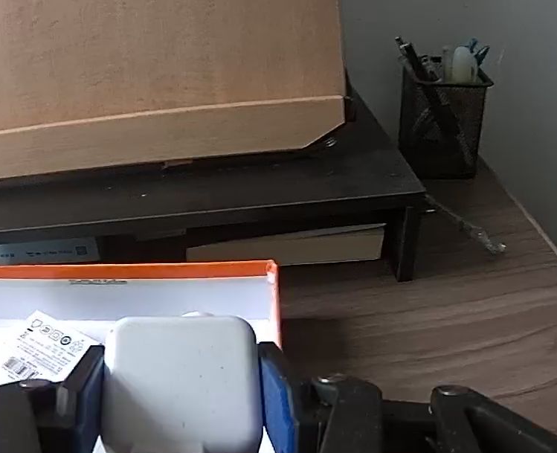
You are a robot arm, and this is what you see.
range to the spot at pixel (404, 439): 9.0cm
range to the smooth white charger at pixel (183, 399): 11.7cm
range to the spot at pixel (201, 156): 38.4cm
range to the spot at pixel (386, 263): 41.9cm
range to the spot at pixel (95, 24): 35.4cm
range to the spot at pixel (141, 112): 37.1cm
